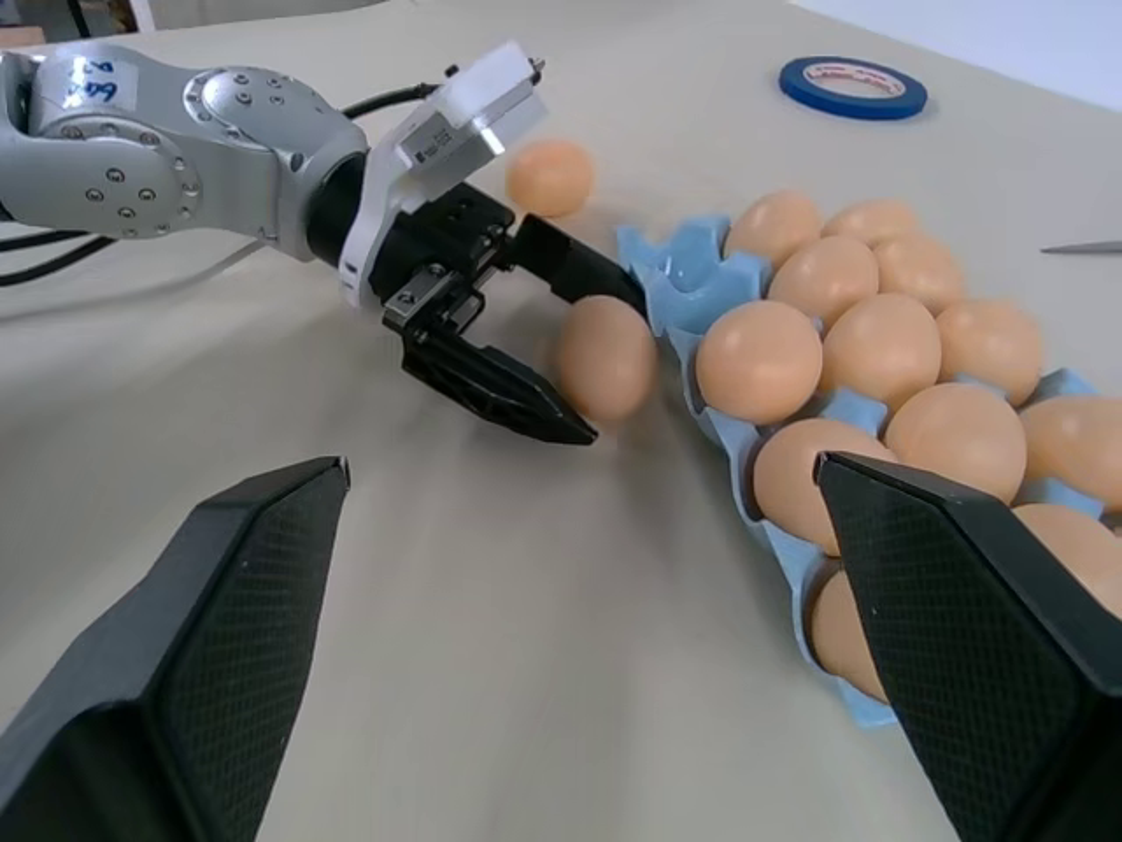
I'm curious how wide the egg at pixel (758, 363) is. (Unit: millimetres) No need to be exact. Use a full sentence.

To fit around the egg at pixel (758, 363), the fingers should spread 41 millimeters.

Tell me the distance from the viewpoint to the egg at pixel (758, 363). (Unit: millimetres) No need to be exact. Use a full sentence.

The distance from the camera to the egg at pixel (758, 363) comes out to 220 millimeters.

